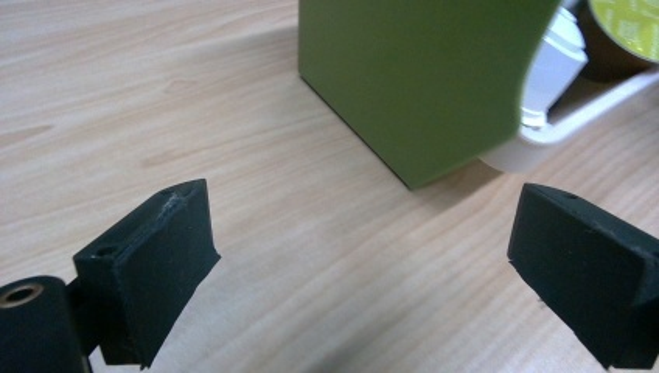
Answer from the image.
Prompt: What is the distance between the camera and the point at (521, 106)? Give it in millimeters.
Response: 112mm

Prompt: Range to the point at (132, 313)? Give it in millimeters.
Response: 63mm

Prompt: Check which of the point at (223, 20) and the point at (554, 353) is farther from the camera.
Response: the point at (223, 20)

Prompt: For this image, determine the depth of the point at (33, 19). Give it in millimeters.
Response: 255mm

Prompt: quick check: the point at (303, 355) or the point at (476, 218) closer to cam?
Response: the point at (303, 355)

